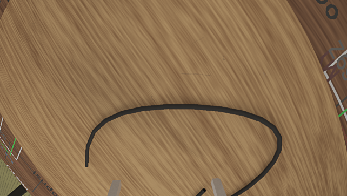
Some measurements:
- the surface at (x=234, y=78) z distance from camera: 5.1 in
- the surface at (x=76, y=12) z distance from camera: 5.5 in
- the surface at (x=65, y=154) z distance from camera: 7.9 in
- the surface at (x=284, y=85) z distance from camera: 4.8 in
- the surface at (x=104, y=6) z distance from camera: 5.3 in
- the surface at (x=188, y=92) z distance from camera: 5.5 in
